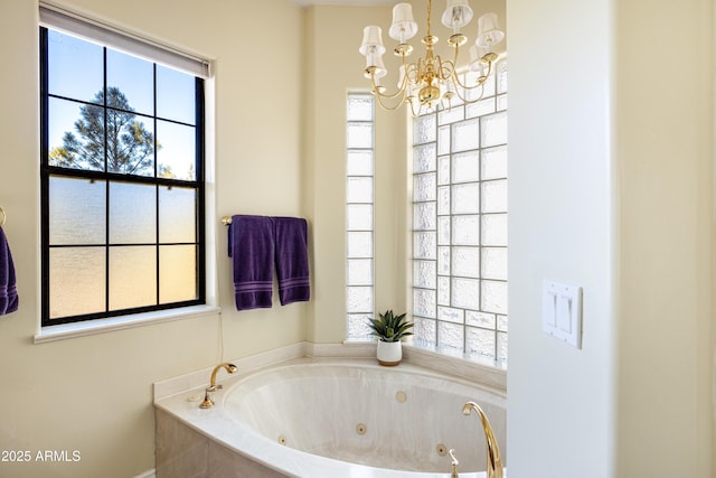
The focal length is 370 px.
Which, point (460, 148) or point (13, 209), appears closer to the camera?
point (13, 209)

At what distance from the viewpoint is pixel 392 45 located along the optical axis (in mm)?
2840

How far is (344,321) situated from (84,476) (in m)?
1.68

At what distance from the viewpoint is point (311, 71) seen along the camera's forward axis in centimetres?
284

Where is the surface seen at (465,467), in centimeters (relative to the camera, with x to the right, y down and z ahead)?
(61, 128, 210)

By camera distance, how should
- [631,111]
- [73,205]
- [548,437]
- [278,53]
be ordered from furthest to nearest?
[278,53], [73,205], [548,437], [631,111]

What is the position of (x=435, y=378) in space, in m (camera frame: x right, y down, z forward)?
(0.50, 0.90, 2.42)

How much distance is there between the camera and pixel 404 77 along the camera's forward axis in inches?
74.2

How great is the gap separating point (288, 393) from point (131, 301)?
3.65 ft

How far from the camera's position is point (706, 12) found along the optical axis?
582 millimetres

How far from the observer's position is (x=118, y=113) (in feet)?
6.66

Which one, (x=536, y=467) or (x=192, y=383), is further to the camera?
(x=192, y=383)

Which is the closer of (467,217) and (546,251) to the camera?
(546,251)

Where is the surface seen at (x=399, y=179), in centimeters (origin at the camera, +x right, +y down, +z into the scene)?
(32, -45, 284)

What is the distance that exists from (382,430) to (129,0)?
9.47 ft

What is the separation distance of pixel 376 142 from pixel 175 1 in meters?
1.52

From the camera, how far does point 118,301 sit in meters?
2.06

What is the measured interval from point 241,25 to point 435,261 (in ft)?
6.88

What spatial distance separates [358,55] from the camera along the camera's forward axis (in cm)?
282

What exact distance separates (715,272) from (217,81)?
2.53m

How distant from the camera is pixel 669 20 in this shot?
59 centimetres

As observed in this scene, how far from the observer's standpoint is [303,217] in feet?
9.43

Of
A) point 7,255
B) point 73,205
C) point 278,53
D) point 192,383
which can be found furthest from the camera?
point 278,53
